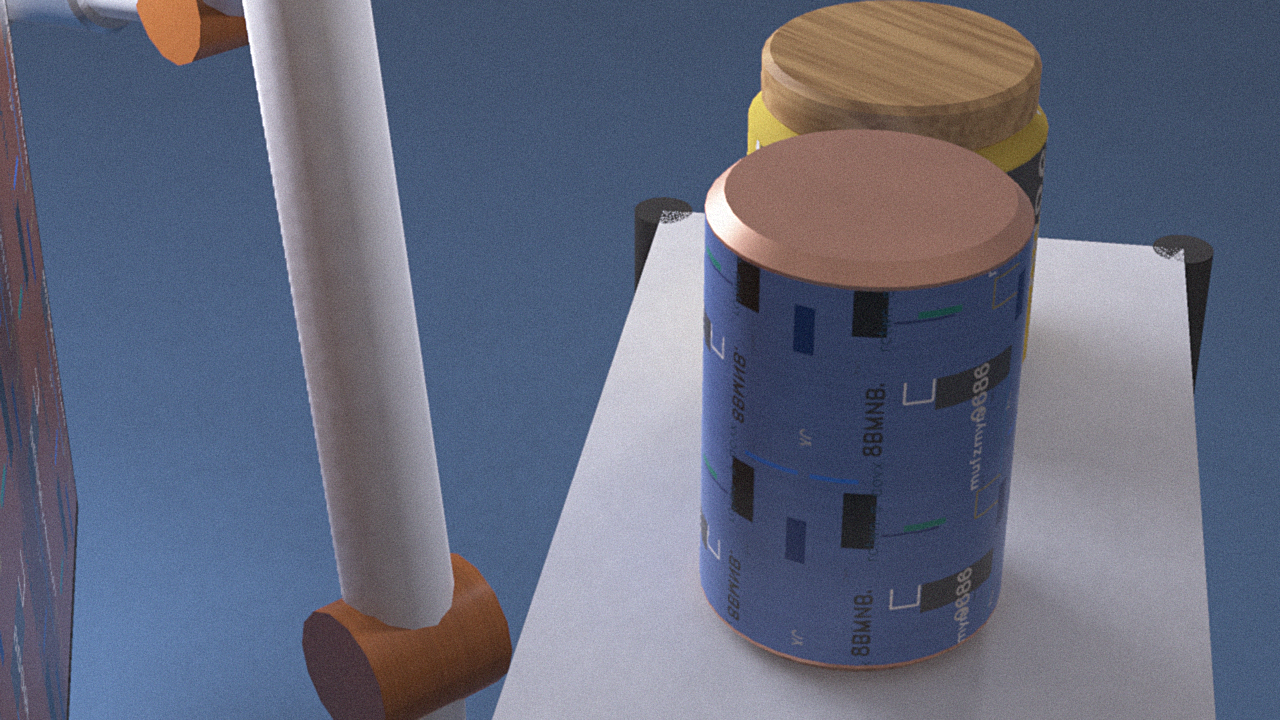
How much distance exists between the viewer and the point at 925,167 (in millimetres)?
551

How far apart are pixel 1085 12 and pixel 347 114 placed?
4.132 ft

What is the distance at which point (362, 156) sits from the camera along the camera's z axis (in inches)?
36.07

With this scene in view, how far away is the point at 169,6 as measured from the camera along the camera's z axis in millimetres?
1103

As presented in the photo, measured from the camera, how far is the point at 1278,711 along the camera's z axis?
4.079 ft

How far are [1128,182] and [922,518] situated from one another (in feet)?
4.176

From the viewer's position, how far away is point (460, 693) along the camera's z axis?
101.8cm

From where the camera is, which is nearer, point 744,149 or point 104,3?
point 104,3

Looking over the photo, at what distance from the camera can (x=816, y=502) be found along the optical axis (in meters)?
0.541

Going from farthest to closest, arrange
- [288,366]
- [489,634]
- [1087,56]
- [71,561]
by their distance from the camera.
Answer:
[1087,56] → [288,366] → [71,561] → [489,634]

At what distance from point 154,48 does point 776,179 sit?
151.6cm

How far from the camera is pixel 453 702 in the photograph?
3.364ft

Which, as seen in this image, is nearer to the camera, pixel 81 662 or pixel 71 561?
pixel 71 561

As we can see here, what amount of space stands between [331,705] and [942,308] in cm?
56.8

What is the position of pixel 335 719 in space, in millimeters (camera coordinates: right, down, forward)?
(-130, 154, 1027)

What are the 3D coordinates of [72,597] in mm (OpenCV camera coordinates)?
(-259, 108, 1097)

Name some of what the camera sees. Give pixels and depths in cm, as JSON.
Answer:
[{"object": "can", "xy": [860, 394], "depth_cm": 52.5}]

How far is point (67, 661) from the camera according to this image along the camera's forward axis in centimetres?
104.2
